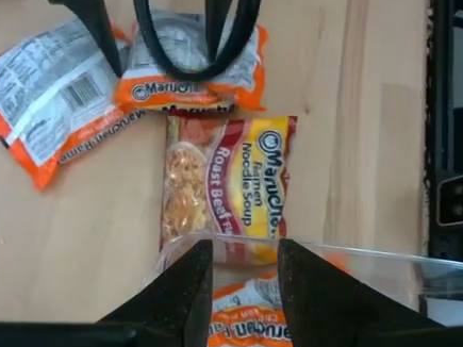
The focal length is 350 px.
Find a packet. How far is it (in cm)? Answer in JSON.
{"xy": [39, 92], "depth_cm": 29.1}
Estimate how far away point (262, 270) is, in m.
0.273
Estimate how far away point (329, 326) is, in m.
0.069
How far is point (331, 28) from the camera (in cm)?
37.2
